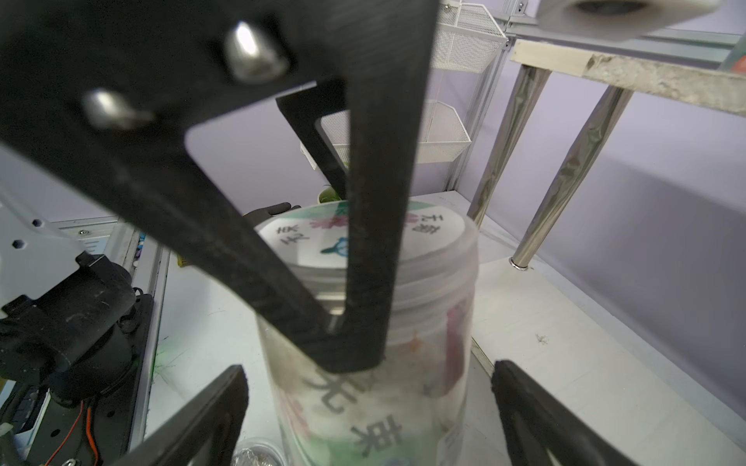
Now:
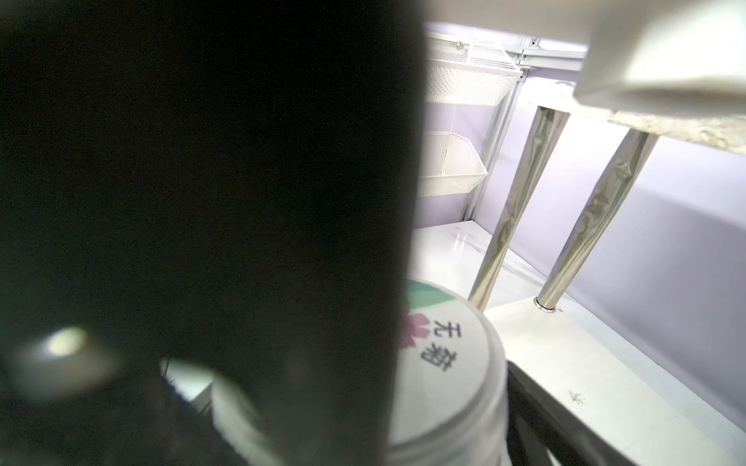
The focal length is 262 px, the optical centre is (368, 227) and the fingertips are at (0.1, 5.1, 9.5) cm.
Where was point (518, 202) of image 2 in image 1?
[498, 161]
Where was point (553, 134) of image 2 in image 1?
[534, 93]
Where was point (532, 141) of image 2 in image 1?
[514, 101]
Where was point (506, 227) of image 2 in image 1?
[487, 186]
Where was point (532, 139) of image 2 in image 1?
[514, 99]
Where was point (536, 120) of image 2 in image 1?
[519, 80]
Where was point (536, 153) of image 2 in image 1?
[517, 112]
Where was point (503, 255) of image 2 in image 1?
[483, 213]
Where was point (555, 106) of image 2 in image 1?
[537, 64]
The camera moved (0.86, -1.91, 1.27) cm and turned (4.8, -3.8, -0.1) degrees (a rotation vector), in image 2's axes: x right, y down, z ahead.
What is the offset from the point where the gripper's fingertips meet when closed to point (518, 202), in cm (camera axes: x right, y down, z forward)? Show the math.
Match in image 1: (498, 161)
Lens distortion: small, but non-square pixels can throw off triangulation
Depth: about 25.1 cm
Right of the camera: about 14.4 cm
Down from the camera: about -2.2 cm
From the fingertips = (right, down, depth) - fingertips = (14.4, -2.2, 25.1) - (0.1, 5.1, 9.5) = (14.3, -7.3, 15.6) cm
If I closed now, would that point be between the fingertips? no
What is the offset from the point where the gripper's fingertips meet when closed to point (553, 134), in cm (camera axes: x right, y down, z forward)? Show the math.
Match in image 1: (534, 93)
Lens distortion: small, but non-square pixels can throw off triangulation
Depth: about 21.8 cm
Right of the camera: about 15.5 cm
Down from the camera: about -7.2 cm
From the fingertips = (right, down, depth) - fingertips = (15.5, -7.2, 21.8) - (0.1, 5.1, 9.5) = (15.4, -12.3, 12.3) cm
If I closed now, would that point be between the fingertips? no
